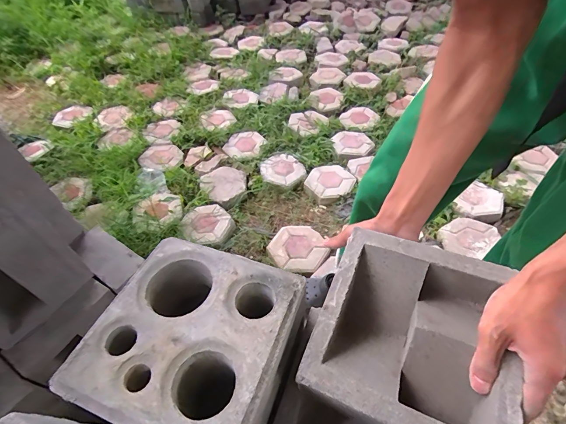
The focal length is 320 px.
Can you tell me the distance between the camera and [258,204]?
1326 millimetres

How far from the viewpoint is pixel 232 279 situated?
0.379 meters

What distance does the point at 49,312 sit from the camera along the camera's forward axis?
2.059ft

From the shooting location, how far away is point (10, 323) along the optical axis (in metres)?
0.602

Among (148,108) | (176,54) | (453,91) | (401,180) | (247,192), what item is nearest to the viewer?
(453,91)

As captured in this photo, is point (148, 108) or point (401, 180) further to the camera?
point (148, 108)

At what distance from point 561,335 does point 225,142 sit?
4.718 feet

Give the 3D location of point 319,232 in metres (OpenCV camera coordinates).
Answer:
(0.142, 0.080, 1.238)

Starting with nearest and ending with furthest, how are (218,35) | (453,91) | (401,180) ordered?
(453,91) → (401,180) → (218,35)

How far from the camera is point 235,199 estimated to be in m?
1.328

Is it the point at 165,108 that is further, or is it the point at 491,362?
the point at 165,108

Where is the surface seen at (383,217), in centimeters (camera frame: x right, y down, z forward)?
(13.4, 0.7, 43.1)

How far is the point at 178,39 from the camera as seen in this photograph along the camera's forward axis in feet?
7.270

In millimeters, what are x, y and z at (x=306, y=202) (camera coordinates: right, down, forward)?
(96, -39, 1331)

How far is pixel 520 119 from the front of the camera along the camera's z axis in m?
0.460

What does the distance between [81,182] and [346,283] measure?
125.6 cm

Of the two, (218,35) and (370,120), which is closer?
(370,120)

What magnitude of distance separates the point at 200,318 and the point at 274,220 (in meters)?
0.957

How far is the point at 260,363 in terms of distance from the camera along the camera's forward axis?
0.315 meters

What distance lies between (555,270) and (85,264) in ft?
2.593

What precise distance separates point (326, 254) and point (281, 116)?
0.859m

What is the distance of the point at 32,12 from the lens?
1.989 metres

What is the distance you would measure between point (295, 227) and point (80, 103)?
4.471 ft
